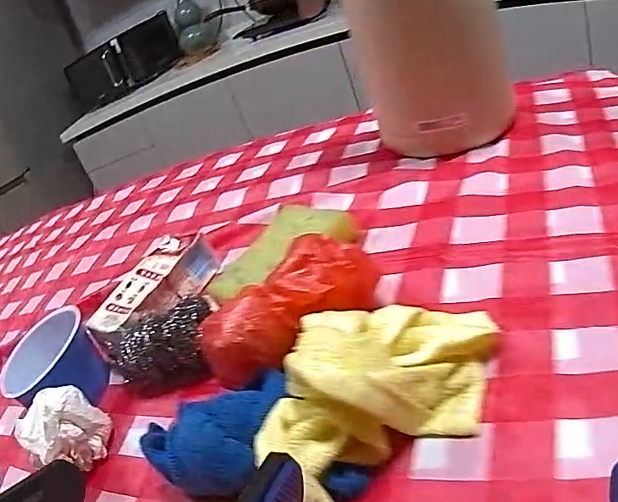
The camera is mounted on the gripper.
<question>dist the surface at <102, 407> to the surface at <232, 136> (cm)? Just the number.</question>
<answer>166.4</answer>
<question>the depth at the surface at <523, 160> (cm)? Just the number.</question>
<answer>37.7</answer>
<question>Is it the surface at <199, 352> or the surface at <198, 421> that's closer to the camera?</question>
<answer>surface at <198, 421></answer>
<question>which one is more distant the surface at <232, 136> or the surface at <150, 435></question>
<answer>surface at <232, 136></answer>
